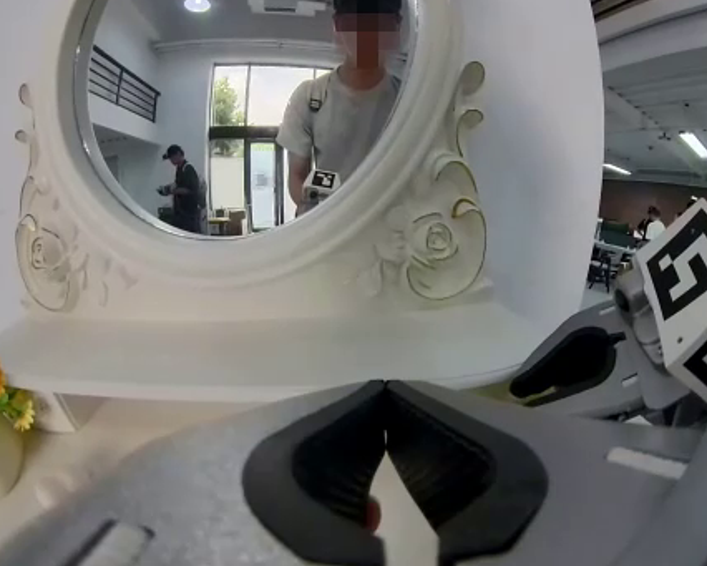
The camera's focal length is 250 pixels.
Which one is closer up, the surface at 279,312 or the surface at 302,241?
the surface at 302,241

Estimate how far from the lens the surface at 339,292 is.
around 29.8 cm

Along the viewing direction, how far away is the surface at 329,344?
around 25.7 cm

